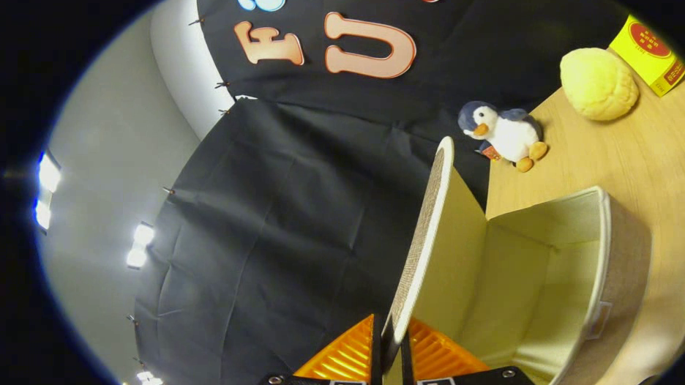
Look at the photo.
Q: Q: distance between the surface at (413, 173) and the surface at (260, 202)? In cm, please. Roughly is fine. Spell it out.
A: Sixty-three centimetres.
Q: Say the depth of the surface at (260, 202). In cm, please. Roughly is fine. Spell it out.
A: Ninety-five centimetres.
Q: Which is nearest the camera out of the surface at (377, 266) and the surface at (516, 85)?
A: The surface at (516, 85).
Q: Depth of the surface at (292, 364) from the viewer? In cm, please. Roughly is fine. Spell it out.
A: Sixty-five centimetres.
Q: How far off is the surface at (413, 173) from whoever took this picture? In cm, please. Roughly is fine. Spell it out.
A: Ninety-two centimetres.
